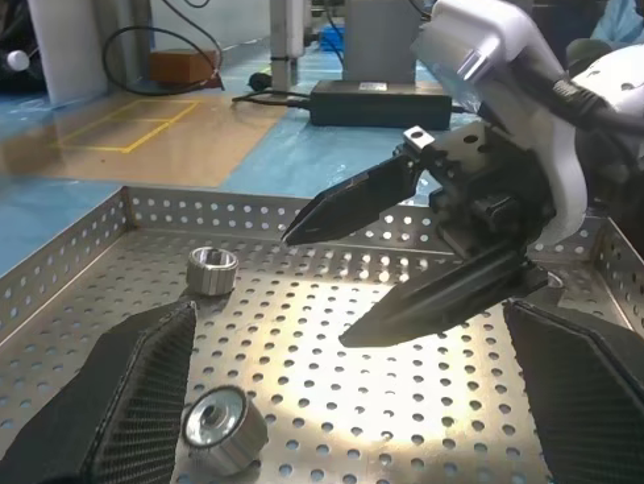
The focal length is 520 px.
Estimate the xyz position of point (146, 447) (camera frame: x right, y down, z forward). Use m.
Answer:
(-0.025, 0.030, 0.072)

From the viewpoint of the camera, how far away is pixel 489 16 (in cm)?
17.5

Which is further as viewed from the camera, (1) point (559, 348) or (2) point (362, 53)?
(2) point (362, 53)

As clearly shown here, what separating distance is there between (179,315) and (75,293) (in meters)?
0.306

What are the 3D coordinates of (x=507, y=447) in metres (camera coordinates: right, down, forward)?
(0.087, 0.097, 0.240)

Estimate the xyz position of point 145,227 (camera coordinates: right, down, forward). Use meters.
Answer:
(-0.157, -0.012, 0.452)

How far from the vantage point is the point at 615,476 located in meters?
0.069

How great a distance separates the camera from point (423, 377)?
0.932ft

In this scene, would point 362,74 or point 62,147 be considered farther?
point 362,74

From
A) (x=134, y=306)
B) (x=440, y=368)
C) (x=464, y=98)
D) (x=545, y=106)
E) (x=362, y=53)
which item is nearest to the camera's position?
(x=545, y=106)

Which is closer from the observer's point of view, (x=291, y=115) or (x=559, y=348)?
(x=559, y=348)

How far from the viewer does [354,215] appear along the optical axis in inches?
10.01

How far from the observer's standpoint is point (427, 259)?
0.403m

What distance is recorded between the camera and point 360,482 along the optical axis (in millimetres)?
221

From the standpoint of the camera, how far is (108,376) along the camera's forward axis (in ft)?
0.226

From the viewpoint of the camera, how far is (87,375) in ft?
0.228

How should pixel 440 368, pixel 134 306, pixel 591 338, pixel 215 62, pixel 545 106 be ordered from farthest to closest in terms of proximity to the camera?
pixel 215 62 → pixel 134 306 → pixel 440 368 → pixel 545 106 → pixel 591 338

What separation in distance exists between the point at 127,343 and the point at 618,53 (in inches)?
10.41

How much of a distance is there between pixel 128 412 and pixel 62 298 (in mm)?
324

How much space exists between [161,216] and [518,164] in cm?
32.1

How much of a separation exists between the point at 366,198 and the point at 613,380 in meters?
0.186

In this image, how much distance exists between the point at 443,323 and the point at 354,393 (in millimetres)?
92

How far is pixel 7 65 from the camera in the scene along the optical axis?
34.24 inches
